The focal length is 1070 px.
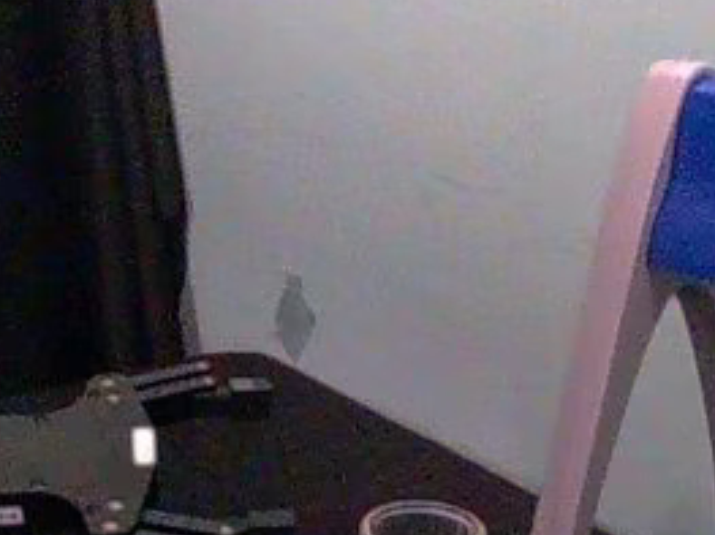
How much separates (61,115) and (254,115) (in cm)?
22.9

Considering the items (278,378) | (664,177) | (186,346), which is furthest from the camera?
(186,346)

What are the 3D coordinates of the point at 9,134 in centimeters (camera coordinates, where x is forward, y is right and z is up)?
(100.0, -31.8, 12.0)

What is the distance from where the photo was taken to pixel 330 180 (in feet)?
2.696

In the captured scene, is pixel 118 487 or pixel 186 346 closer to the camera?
pixel 118 487

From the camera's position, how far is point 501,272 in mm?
673

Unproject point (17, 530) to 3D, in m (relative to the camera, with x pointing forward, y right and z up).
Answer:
(0.403, -0.131, -0.101)

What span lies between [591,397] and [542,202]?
25.0 cm

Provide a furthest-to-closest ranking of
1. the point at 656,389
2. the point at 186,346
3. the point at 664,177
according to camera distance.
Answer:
1. the point at 186,346
2. the point at 656,389
3. the point at 664,177

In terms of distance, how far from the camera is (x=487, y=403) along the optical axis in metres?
0.706

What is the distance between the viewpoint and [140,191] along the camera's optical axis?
1026 millimetres

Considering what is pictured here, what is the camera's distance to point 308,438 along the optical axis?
0.764m

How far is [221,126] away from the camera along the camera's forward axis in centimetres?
95.0

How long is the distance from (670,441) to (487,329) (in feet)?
0.521

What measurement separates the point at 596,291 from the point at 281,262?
53.1cm

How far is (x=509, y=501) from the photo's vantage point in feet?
2.174

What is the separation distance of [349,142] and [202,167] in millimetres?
248

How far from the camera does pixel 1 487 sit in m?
0.394

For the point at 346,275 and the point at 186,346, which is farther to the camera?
the point at 186,346

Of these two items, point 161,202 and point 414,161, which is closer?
point 414,161

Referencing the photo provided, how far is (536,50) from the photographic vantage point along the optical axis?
0.611 metres

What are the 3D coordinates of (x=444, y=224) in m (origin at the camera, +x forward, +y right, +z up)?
(0.714, 0.057, 0.027)

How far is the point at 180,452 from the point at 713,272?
18.66 inches
